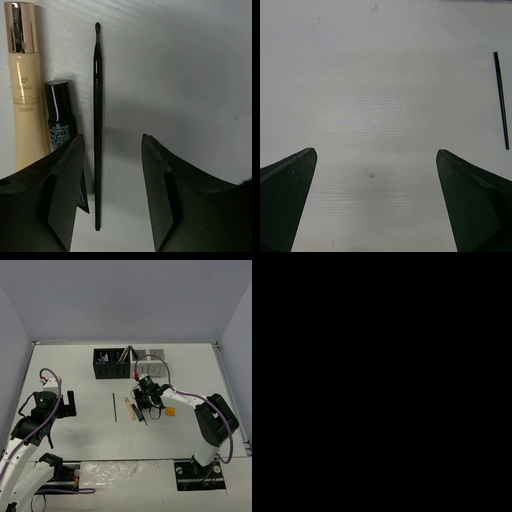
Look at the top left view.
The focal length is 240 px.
What forward advance puts the fingertips level with the black tube at 59,110? -> 0.6 inches
How much further along its pointing direction must the tool tip go to reach the level of the brush at 97,101? -> 1.0 inches
Robot self-check: advance 1.7 inches in gripper direction; still short of the cream tube at 26,101? Yes or no? -> No
what's the side-to-side gap from the fingers to the brush-tipped stick at 97,125 -> 0.4 inches to the left
how much left or right till im lined up with the brush at 97,101 -> 0.4 inches to the left
Does the cream tube at 26,101 sit on the left-hand side of the gripper in this picture? Yes or no? -> Yes
